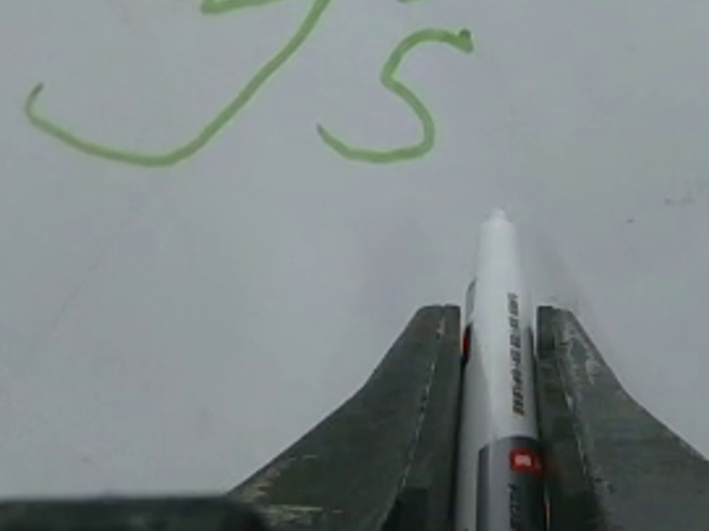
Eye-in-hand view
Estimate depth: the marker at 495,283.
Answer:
Approximately 15.3 centimeters.
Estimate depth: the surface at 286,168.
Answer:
Approximately 24.7 centimeters.
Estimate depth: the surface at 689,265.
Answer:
Approximately 22.8 centimeters.
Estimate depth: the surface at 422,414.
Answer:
Approximately 10.2 centimeters.
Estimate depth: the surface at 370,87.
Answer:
Approximately 23.7 centimeters.
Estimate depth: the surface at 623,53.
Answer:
Approximately 21.9 centimeters.
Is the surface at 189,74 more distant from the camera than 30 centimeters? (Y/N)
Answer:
N.
